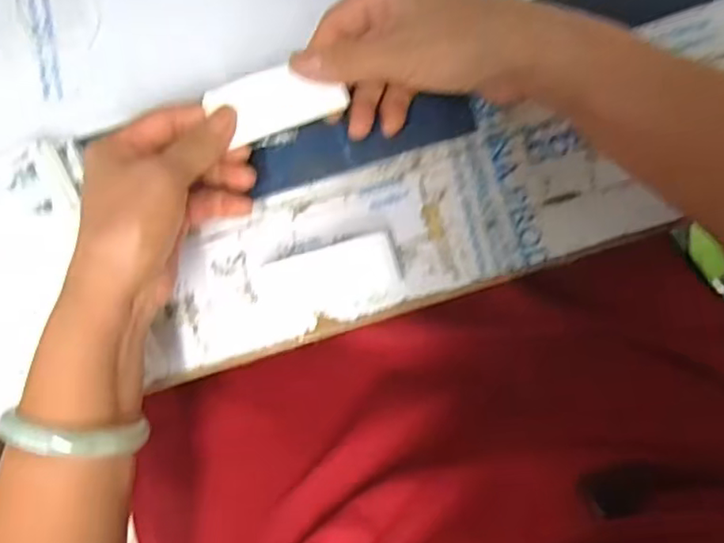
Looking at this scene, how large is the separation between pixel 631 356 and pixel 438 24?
262 millimetres

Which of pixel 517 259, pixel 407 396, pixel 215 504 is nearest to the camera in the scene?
pixel 517 259

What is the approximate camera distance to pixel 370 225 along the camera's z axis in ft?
1.249

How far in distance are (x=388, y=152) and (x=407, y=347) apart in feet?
0.539

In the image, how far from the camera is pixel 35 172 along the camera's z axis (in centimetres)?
36.8

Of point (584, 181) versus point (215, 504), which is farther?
point (215, 504)

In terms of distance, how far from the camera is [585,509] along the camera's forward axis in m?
0.311

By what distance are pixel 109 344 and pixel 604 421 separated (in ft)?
1.054

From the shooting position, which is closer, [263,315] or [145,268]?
[145,268]

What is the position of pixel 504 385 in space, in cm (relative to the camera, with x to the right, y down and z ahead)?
(10.4, 8.4, 45.9)

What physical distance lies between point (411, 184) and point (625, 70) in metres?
0.135

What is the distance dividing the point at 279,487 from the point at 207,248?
7.14 inches

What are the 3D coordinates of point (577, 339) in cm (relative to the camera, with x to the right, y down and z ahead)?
(15.2, 4.9, 44.6)

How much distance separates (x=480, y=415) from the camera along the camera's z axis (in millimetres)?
458

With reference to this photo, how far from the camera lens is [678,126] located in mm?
294

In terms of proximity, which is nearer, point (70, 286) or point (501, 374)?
point (70, 286)

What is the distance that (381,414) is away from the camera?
46.6cm

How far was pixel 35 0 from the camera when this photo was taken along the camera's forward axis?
39.5cm

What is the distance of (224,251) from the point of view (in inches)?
15.05

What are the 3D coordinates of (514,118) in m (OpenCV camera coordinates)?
(0.092, -0.093, 0.380)

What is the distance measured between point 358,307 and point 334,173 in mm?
85

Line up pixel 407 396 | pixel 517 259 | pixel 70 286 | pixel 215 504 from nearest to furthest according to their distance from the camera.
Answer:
pixel 70 286 < pixel 517 259 < pixel 215 504 < pixel 407 396

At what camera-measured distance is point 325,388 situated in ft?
1.531
